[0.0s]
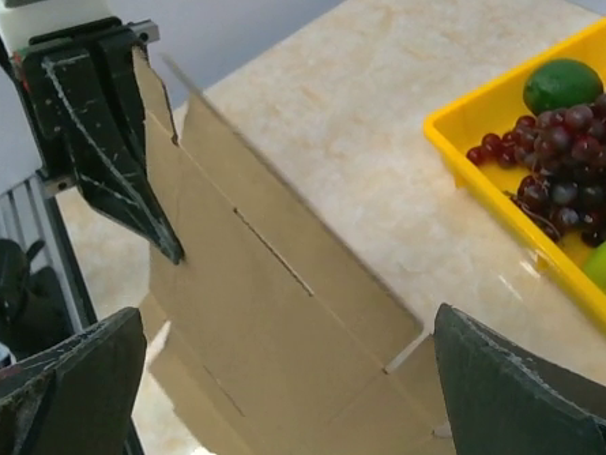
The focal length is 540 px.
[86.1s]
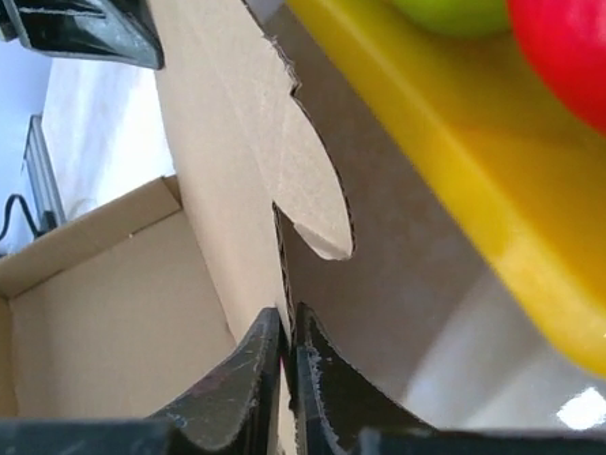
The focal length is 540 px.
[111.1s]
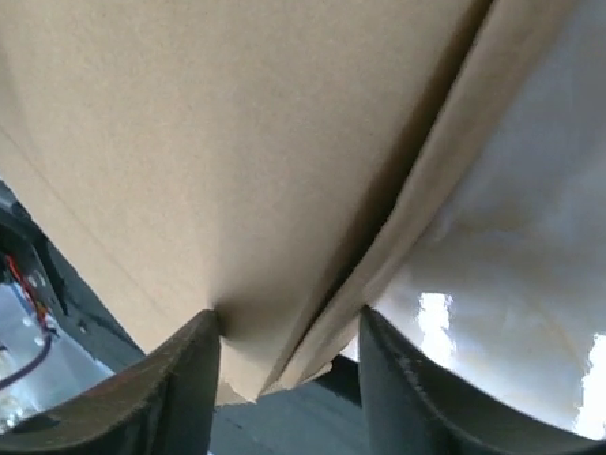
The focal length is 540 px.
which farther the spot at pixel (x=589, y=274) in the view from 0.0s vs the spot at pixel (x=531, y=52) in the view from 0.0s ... the spot at pixel (x=531, y=52) in the view from 0.0s
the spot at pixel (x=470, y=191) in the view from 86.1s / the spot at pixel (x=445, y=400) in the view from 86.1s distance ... 10cm
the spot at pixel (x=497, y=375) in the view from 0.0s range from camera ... 10cm
